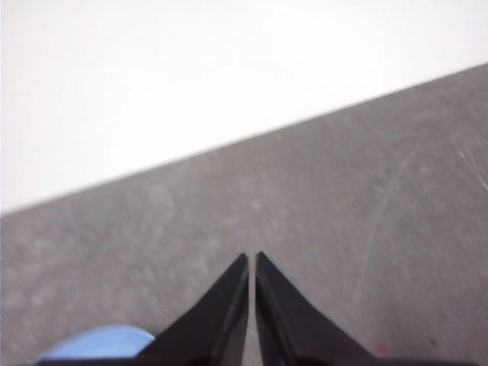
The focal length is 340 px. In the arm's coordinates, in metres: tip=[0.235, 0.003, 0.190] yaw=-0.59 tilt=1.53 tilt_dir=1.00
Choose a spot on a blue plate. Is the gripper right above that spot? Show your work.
Blue plate: at (100, 341)
Spot straight below the gripper: below the picture
Error right in the picture ≈ -0.208 m
Error up in the picture ≈ 0.144 m
Picture right, in the arm's axes = (cos(yaw), sin(yaw)) = (cos(-0.59), sin(-0.59)) = (0.831, -0.556)
Picture up, in the arm's axes = (-sin(yaw), cos(yaw)) = (0.556, 0.831)
Move = error right * picture right + error up * picture up = -0.208 * (0.831, -0.556) + 0.144 * (0.556, 0.831) = (-0.093, 0.235) m
Goal = tip + move = (0.235, 0.003) + (-0.093, 0.235) = (0.142, 0.238) m
Distance to move = sqrt((-0.093)^2 + 0.235^2) = 0.253 m
Lined up (within 0.02 m)? 0.253 >= 0.02, so no
